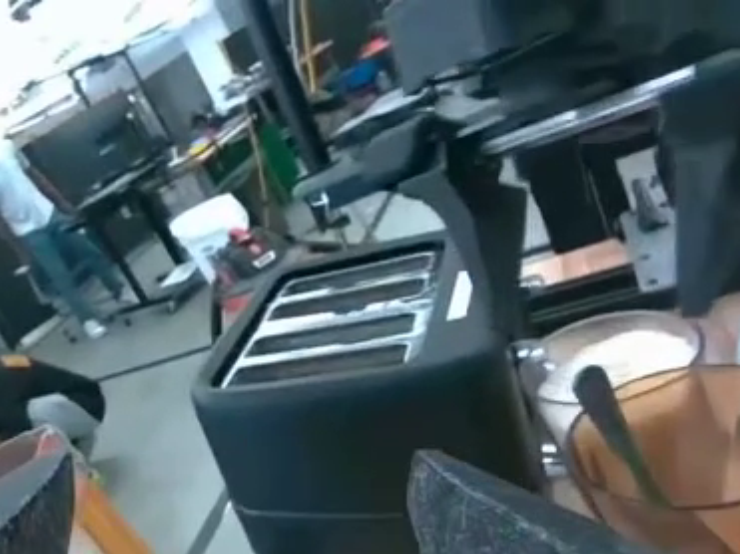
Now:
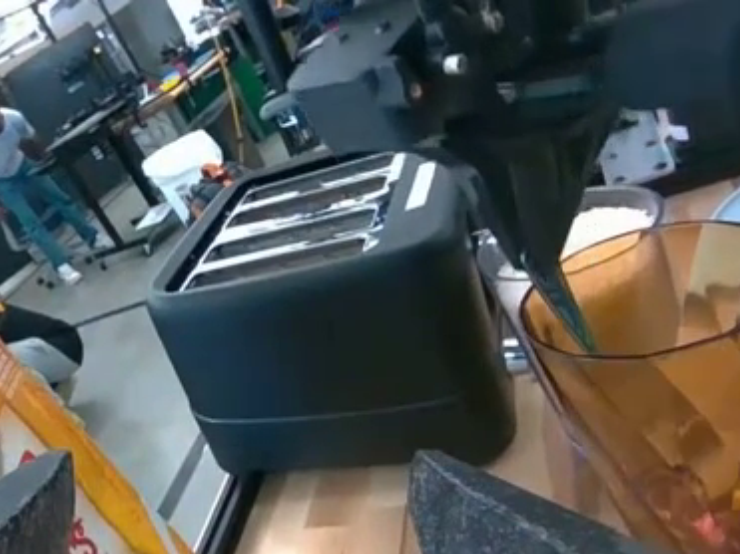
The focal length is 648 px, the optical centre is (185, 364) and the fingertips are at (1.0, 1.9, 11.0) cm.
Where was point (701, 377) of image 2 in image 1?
out of view
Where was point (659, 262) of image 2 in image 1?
[703, 396]
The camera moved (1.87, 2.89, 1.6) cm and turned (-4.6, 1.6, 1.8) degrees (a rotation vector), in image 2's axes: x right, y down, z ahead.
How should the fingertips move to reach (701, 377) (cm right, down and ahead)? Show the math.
Same point in image 1: out of view, so can't triangulate
Depth by eye ≈ 21.9 cm
Right of the camera ≈ 17.7 cm
Down from the camera ≈ 0.4 cm
Offset = (right, down, depth) − fingertips = (17.7, 0.4, 21.9) − (1.0, 1.9, 11.0) = (16.7, -1.5, 10.9) cm
Would closing now pinch that exact spot? no
